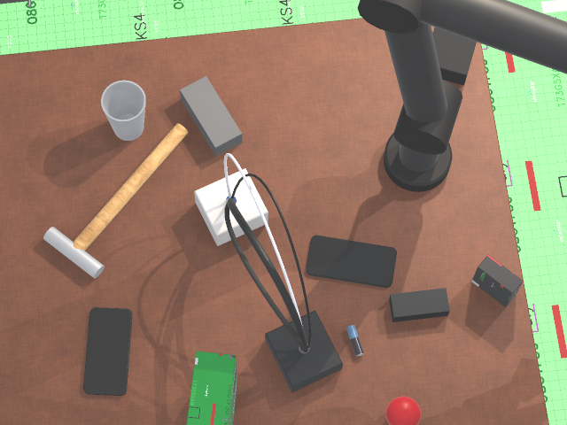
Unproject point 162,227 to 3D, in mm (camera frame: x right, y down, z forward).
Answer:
(-203, 26, 2705)

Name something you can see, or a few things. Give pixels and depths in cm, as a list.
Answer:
- cup (125, 109): 275.4 cm
- battery (354, 340): 262.9 cm

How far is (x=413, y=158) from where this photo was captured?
2.656 m

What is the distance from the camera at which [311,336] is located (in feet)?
8.325

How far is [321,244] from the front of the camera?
2690 millimetres

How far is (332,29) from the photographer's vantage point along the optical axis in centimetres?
283.3

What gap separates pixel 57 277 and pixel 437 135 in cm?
67.6

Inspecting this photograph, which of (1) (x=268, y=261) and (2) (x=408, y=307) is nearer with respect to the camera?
(1) (x=268, y=261)

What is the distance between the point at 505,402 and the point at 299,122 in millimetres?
591

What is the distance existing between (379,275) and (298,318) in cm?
22.9

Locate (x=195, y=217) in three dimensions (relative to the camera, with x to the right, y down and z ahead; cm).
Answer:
(-14.8, 0.8, 271.2)

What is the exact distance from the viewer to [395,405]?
2557 mm

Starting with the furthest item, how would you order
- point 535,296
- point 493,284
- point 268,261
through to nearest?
point 535,296 > point 493,284 > point 268,261

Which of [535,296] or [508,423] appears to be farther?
[535,296]

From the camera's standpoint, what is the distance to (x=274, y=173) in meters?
2.740

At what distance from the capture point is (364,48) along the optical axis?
111.09 inches

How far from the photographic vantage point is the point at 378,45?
9.264 feet

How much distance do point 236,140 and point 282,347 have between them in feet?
1.228
